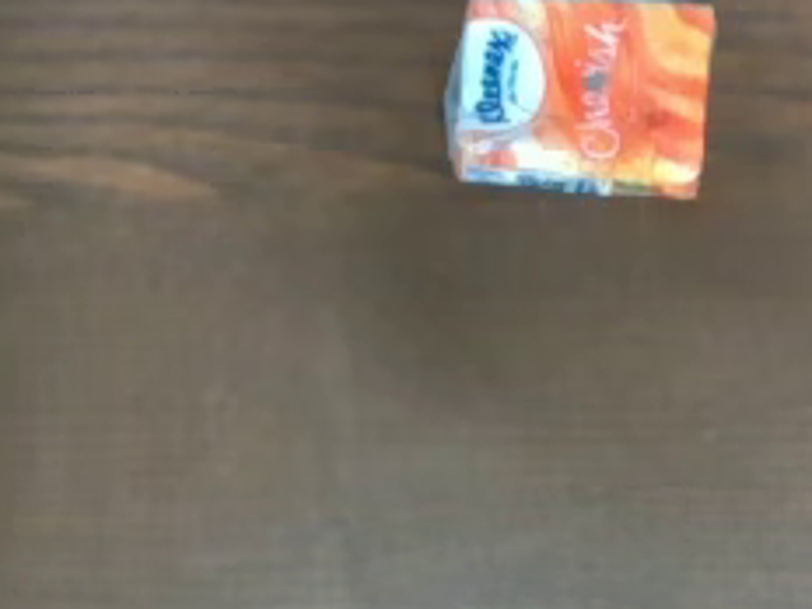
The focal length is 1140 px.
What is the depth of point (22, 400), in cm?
35.2
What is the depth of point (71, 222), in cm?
35.8
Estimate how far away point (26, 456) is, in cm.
35.0
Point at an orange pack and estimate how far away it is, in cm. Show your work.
Pixel: (582, 64)
Edge pixels: (454, 83), (706, 104)
Apparent size = √((706 - 454)² + (104 - 83)²) = 253 px
Physical size ≈ 7.2 cm
Depth = focal length · physical size / apparent size = 1140 · 7.2 / 253 = 32.4 cm
